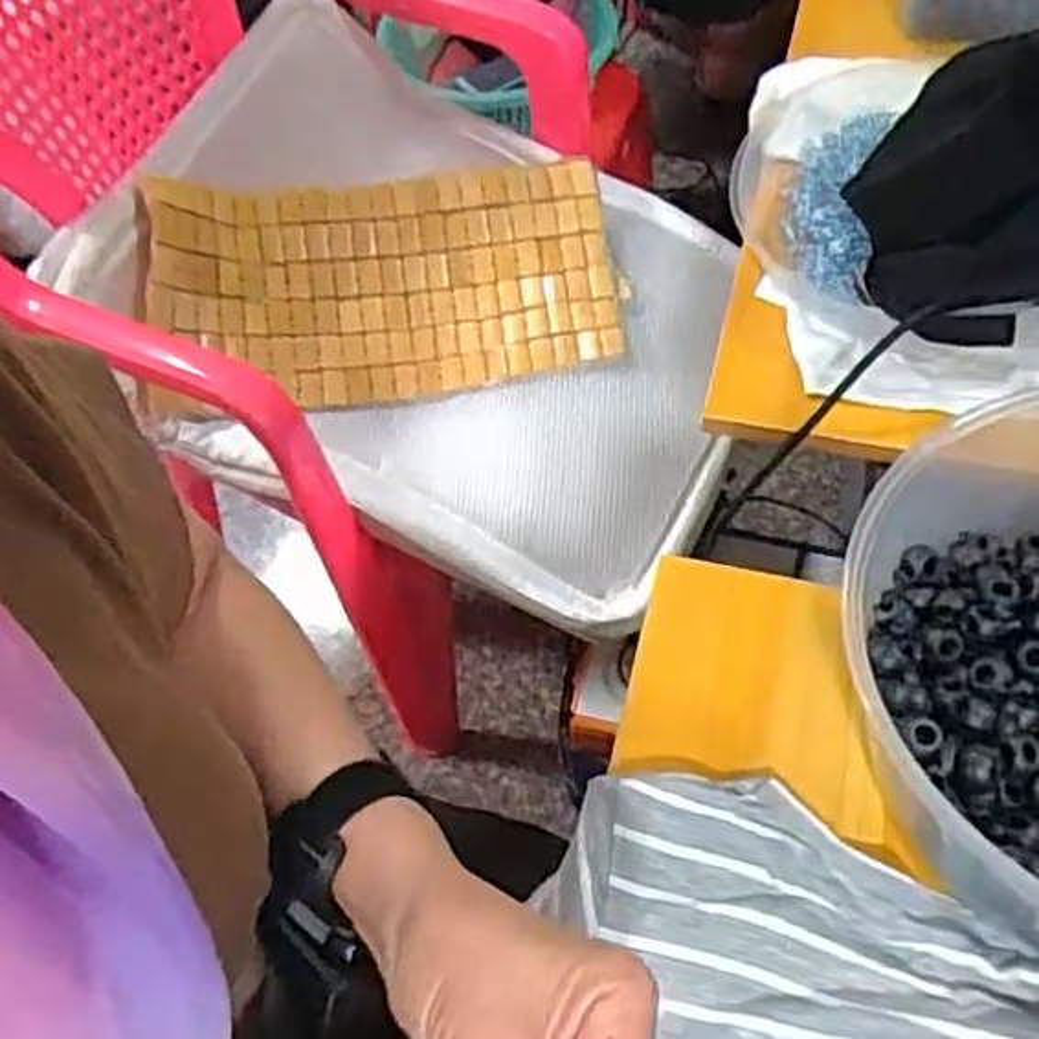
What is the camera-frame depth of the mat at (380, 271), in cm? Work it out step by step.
Opposite edges: (138, 295), (617, 280)
Physical size across the line of sight ≈ 37.6 cm
Apparent size = √((617 - 138)² + (295 - 280)²) = 479 px
Focal length ≈ 1060 px
Depth = focal length · physical size / apparent size = 1060 · 37.6 / 479 = 83.2 cm
